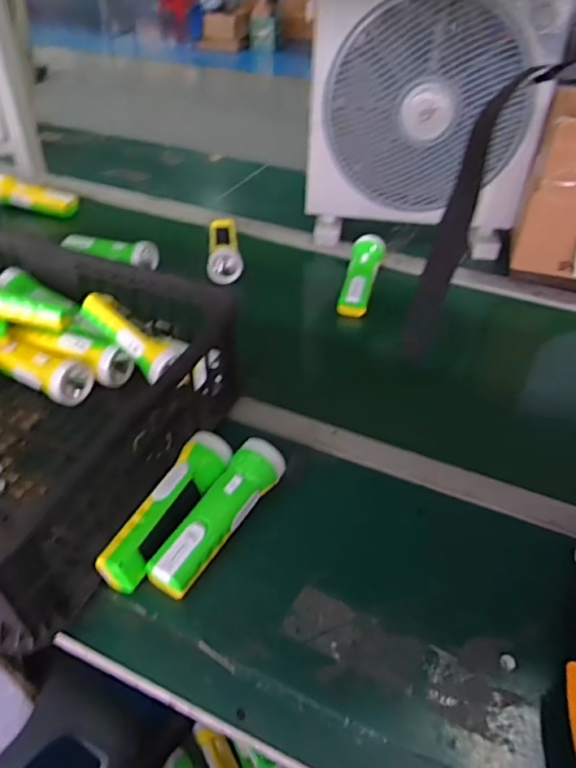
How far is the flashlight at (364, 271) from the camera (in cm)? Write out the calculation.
Opposite edges: (374, 234), (351, 318)
True span ≈ 14.5 cm
Apparent span = sqrt((374 - 351)^2 + (318 - 234)^2) = 87 px
Focal length ≈ 560 px
Distance from the camera = focal length * true span / apparent span = 560 * 14.5 / 87 = 93.3 cm
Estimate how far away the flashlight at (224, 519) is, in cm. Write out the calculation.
Opposite edges: (274, 446), (157, 588)
True span ≈ 18.4 cm
Apparent span = sqrt((274 - 157)^2 + (588 - 446)^2) = 184 px
Distance from the camera = focal length * true span / apparent span = 560 * 18.4 / 184 = 56.0 cm
